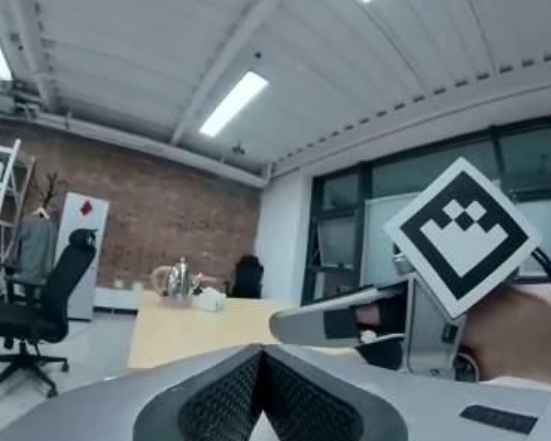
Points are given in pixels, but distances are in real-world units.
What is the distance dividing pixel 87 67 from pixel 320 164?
3371 mm

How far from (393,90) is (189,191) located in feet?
10.61

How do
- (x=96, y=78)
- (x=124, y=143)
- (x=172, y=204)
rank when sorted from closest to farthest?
(x=96, y=78) → (x=124, y=143) → (x=172, y=204)

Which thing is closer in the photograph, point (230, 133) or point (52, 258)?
point (52, 258)

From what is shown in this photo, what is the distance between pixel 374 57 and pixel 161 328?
2503 mm

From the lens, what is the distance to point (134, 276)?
2963 millimetres

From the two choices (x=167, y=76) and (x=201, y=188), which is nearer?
(x=167, y=76)

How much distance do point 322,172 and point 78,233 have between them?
11.084 ft

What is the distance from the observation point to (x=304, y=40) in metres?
1.69

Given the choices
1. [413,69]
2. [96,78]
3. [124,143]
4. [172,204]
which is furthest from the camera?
[172,204]

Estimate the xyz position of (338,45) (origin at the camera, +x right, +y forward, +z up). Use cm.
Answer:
(57.2, 169.4, 153.8)

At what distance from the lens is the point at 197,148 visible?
3.79m

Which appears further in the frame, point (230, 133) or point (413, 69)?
point (230, 133)

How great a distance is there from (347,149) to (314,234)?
1.43m

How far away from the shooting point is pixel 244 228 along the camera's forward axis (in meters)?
4.23

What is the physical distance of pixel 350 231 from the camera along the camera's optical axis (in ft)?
10.71

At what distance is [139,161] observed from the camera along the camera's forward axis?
316.7 cm

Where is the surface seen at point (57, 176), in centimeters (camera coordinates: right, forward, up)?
(-309.2, 238.8, 68.2)

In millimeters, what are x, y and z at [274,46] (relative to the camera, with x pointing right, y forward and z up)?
(15, 1784, 1580)

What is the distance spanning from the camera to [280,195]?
13.132ft

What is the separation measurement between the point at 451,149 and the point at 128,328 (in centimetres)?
445.1

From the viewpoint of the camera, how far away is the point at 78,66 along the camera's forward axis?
1.77 meters

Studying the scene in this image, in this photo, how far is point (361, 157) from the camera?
3039mm
